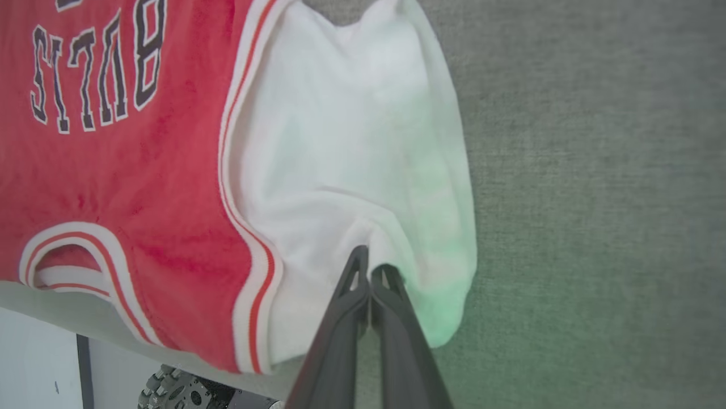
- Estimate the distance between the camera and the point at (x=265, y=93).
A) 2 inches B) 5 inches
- B
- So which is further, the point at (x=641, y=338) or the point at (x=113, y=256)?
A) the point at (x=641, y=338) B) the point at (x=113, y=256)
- B
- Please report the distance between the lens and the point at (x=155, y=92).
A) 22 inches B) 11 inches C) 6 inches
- C
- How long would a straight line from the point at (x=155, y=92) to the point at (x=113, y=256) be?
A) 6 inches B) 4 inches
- B
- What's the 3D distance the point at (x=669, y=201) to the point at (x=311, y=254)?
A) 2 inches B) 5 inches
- B
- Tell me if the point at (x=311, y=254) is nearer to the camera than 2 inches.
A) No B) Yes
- A
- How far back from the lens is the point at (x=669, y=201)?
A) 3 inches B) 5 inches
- A
